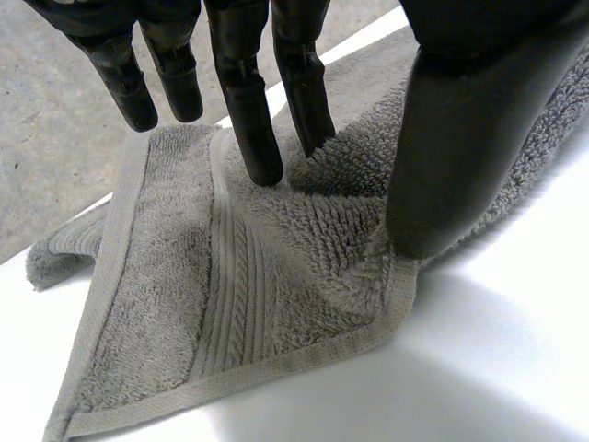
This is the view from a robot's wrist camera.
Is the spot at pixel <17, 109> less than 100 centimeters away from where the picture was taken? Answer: Yes.
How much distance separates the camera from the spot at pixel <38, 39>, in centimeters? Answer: 50 centimeters.
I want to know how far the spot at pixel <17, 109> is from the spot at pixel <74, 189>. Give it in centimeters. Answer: 13 centimeters.
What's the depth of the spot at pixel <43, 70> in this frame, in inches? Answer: 20 inches.
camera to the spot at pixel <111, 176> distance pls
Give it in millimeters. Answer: 576 millimeters.
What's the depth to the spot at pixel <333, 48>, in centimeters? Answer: 76 centimeters.
